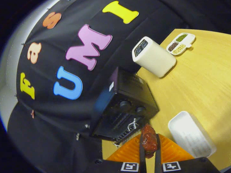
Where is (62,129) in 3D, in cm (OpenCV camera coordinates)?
(-72.9, 58.5, 111.8)

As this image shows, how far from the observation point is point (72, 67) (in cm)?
89.4

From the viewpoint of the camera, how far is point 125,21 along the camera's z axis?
2.305 ft

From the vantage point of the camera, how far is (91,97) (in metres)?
1.023

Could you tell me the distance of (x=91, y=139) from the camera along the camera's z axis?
1.135 m

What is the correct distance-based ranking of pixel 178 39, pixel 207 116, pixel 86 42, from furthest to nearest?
pixel 86 42
pixel 178 39
pixel 207 116

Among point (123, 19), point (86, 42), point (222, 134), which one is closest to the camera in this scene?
point (222, 134)

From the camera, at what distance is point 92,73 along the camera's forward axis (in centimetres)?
91.9

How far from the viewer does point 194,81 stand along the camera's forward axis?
269mm

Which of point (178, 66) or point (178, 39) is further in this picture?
point (178, 39)

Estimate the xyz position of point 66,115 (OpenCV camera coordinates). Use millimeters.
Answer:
(-603, 358, 1105)

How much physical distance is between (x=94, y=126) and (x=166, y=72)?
42.7 cm

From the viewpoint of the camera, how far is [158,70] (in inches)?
16.18

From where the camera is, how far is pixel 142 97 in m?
0.356

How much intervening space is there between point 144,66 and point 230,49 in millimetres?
343

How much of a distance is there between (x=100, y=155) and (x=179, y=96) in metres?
1.070

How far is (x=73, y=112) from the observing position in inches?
43.01

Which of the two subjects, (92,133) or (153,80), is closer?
(92,133)

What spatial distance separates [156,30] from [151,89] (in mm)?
620

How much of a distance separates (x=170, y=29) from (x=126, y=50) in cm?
44.8

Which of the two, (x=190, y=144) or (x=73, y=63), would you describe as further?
(x=73, y=63)

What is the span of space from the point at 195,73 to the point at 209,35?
237mm

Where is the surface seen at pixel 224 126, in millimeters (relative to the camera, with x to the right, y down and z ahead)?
(227, 101, 118)
